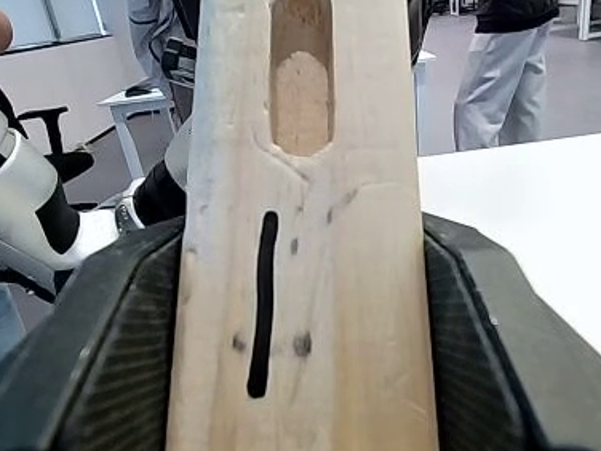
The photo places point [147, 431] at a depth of 7 cm.
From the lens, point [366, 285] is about 8 cm away.
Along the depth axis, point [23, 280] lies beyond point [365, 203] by 25 cm.
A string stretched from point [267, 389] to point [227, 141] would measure 4 cm.
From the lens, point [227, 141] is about 8 cm away.
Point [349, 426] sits 7 cm from the camera.
